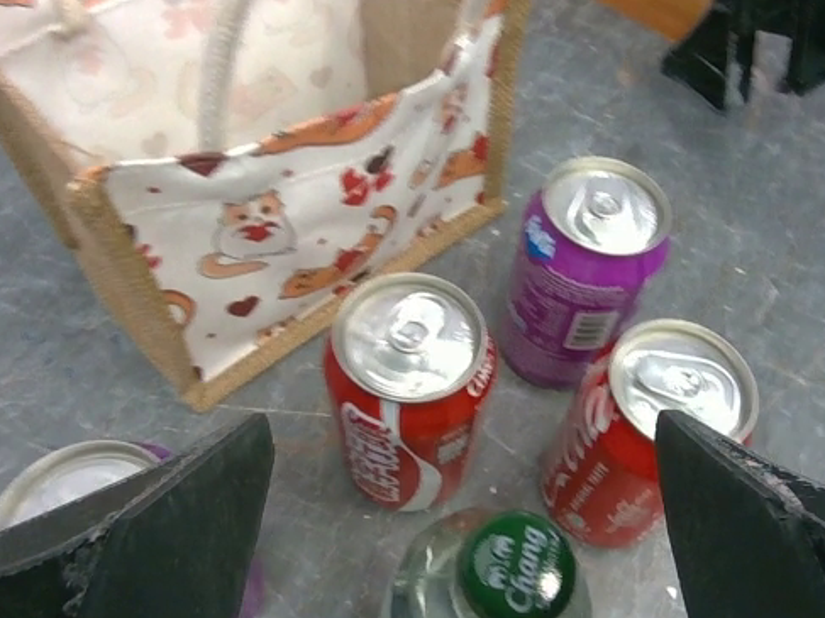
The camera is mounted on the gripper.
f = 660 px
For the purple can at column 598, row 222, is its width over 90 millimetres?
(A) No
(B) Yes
A

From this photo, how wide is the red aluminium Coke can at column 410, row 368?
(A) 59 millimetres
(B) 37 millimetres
A

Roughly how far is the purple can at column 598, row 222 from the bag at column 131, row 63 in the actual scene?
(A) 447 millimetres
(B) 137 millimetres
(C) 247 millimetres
C

